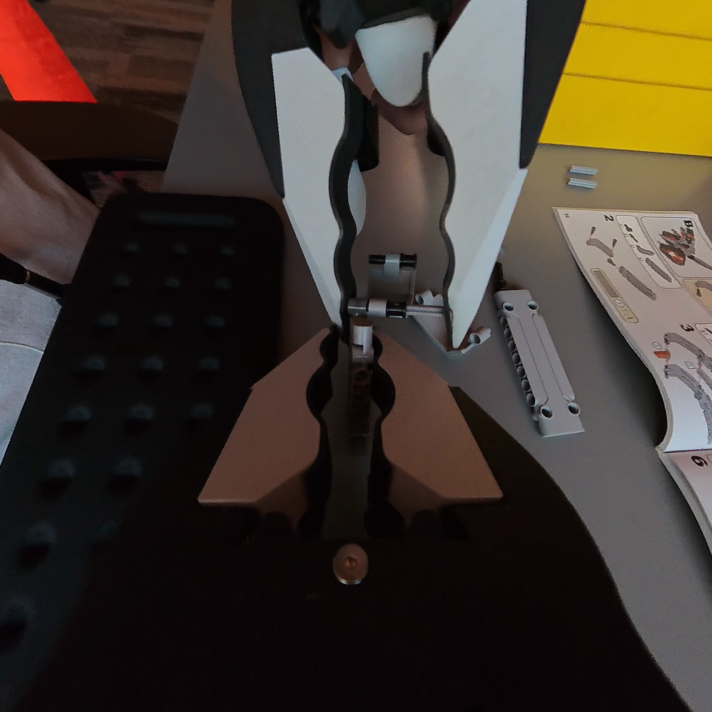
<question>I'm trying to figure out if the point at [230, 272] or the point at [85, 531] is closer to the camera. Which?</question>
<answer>the point at [85, 531]</answer>
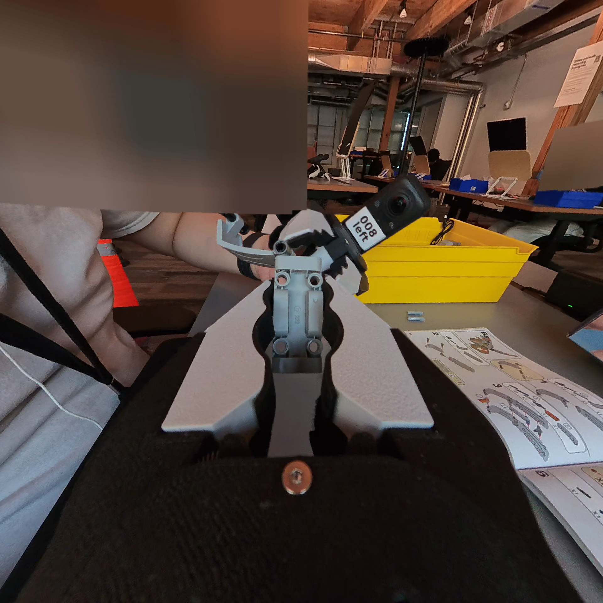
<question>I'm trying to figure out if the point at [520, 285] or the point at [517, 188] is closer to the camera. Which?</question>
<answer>the point at [520, 285]</answer>
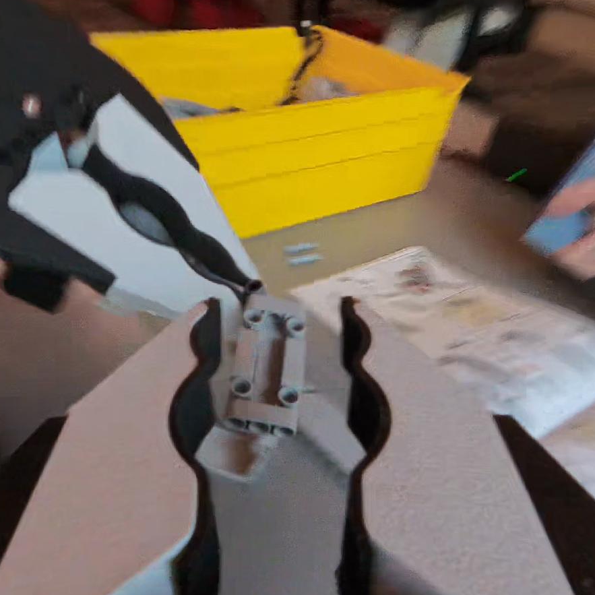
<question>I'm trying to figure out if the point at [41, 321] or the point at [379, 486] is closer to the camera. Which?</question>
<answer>the point at [379, 486]</answer>
